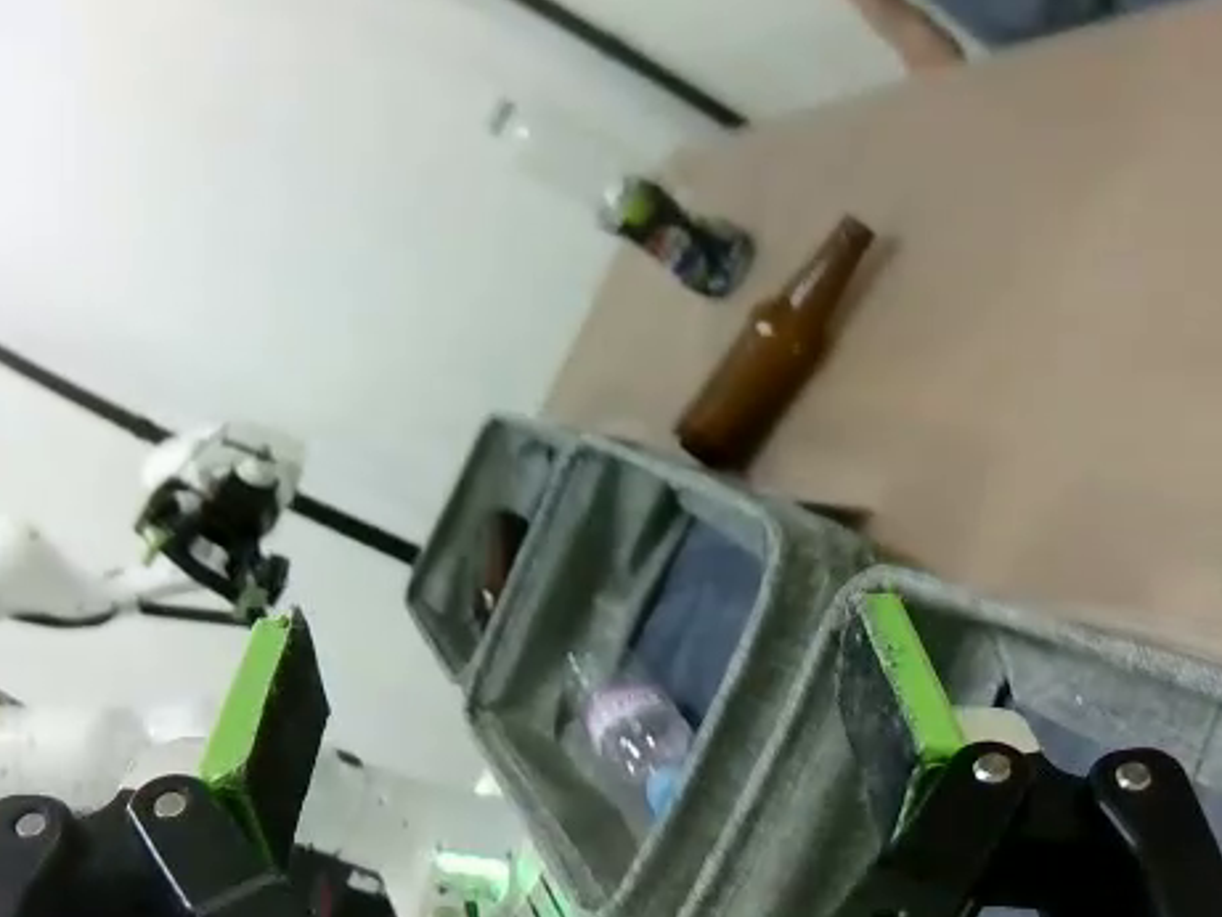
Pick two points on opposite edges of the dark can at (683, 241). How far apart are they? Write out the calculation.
True size ≈ 13.6 cm
Endpoints: (604, 198), (744, 274)
Size in the image = sqrt((744 - 604)^2 + (274 - 198)^2) = 159 px
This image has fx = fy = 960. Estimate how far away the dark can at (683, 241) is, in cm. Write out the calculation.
Depth = focal length * true size / size in the image = 960 * 13.6 / 159 = 82.1 cm
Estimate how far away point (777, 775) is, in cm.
35.8
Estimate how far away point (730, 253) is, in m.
0.811
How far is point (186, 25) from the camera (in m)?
1.573
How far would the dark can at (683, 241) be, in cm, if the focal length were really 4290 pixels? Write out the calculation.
Depth = focal length * true size / size in the image = 4290 * 13.6 / 159 = 366.9 cm
